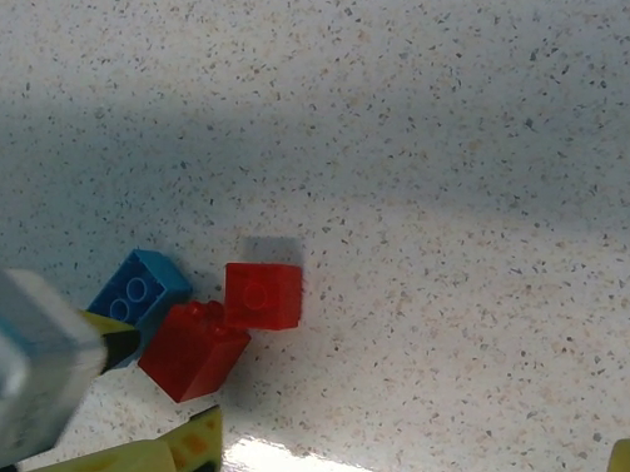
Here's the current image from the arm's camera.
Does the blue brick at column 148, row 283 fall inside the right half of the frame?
no

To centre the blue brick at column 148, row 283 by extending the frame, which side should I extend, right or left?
left

